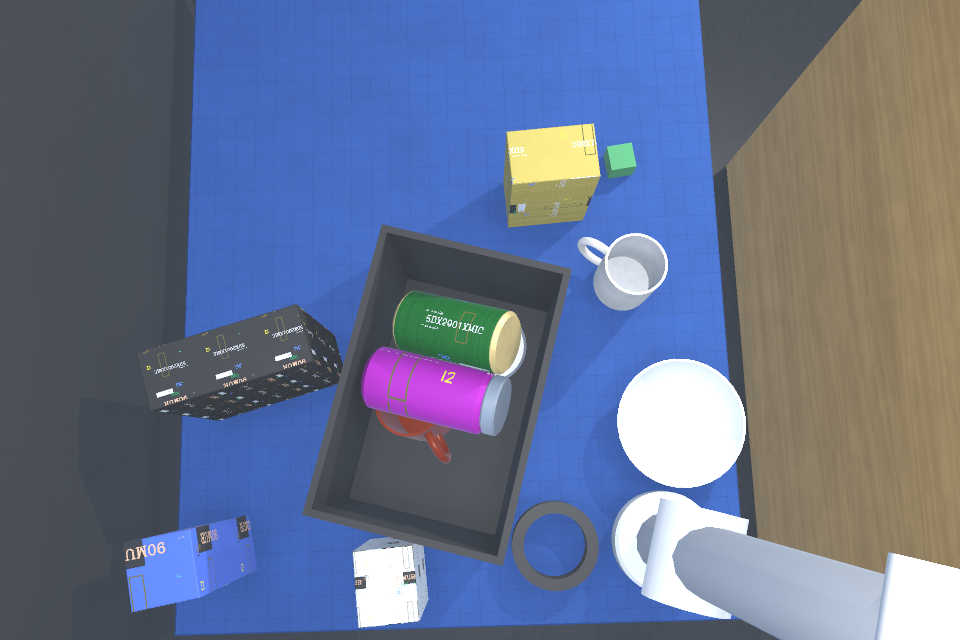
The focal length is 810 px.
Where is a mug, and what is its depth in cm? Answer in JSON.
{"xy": [627, 269], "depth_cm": 104.3}
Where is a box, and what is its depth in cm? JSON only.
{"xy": [188, 562], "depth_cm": 79.3}
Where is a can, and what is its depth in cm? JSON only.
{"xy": [457, 331], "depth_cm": 80.7}
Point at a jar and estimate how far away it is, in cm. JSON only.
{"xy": [436, 391], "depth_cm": 81.9}
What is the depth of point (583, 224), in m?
1.06
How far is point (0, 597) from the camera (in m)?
0.69
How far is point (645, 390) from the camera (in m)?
1.01
